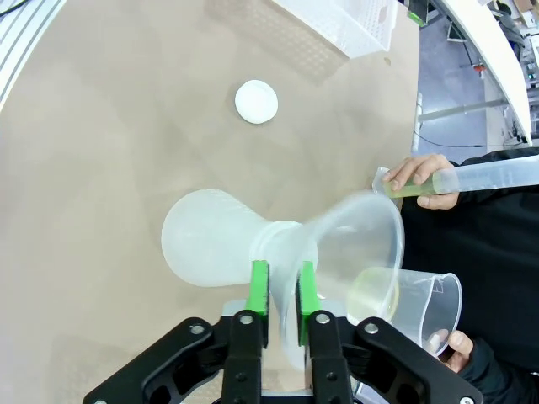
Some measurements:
Q1. Check whether the camera can see a frosted conical flask.
A1. Yes

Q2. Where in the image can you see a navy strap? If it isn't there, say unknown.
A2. unknown

Q3. Point to a small white disc, then give the depth in mm. If it isn't there, say unknown.
A3. (257, 101), 360 millimetres

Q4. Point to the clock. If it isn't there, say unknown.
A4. unknown

